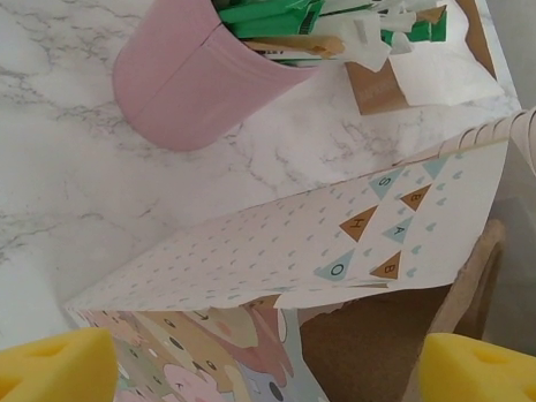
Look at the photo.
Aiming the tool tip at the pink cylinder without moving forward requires 5.2 centimetres left and 1.0 centimetres up.
